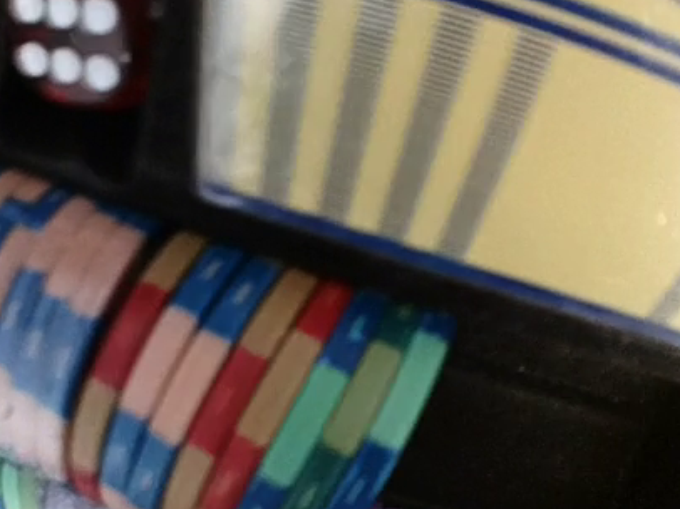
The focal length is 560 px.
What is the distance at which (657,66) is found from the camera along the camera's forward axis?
0.030 meters

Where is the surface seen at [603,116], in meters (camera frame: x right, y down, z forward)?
(0.018, -0.009, 0.034)

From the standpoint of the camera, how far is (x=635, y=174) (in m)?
0.036

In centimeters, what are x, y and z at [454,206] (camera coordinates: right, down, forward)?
(0.9, -0.4, 4.2)

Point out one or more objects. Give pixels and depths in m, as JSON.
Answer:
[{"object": "yellow card box", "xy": [481, 92], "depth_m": 0.035}]

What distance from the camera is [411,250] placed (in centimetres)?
4.7

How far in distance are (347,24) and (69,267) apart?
0.111 feet

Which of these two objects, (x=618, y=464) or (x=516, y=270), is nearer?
(x=516, y=270)

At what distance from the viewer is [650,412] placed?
80mm

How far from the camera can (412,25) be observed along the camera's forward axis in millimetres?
33

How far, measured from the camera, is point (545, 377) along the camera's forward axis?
0.081 metres

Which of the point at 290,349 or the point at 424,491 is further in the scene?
the point at 424,491

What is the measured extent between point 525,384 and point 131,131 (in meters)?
0.065

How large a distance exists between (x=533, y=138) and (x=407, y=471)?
5.9cm

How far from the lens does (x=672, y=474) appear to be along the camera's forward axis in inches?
2.78

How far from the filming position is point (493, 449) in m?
0.081

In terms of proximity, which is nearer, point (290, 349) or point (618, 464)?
point (290, 349)

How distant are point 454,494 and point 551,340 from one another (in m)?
0.041
